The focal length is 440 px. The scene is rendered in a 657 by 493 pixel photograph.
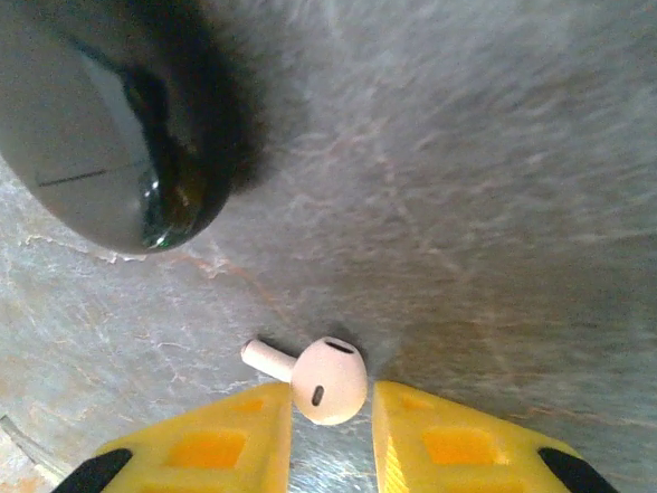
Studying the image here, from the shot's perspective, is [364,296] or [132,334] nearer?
[364,296]

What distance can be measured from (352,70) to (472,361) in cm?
5.2

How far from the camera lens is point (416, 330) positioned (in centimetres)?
7.8

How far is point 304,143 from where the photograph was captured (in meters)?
0.067

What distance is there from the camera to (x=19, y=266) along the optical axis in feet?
0.549

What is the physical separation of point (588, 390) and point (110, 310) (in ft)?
0.450

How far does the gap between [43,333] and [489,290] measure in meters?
0.212

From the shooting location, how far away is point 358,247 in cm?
7.4

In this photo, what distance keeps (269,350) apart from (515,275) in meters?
0.063

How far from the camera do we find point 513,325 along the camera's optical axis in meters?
0.067

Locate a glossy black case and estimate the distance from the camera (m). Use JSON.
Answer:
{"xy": [91, 106], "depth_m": 0.058}

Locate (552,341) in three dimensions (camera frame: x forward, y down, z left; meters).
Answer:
(0.065, 0.014, -0.033)

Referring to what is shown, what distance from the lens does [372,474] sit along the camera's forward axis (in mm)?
117

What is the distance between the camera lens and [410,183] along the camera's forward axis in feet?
0.203

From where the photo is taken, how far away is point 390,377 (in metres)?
0.089

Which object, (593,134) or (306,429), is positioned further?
(306,429)

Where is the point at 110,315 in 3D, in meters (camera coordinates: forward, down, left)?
(0.148, 0.023, 0.074)
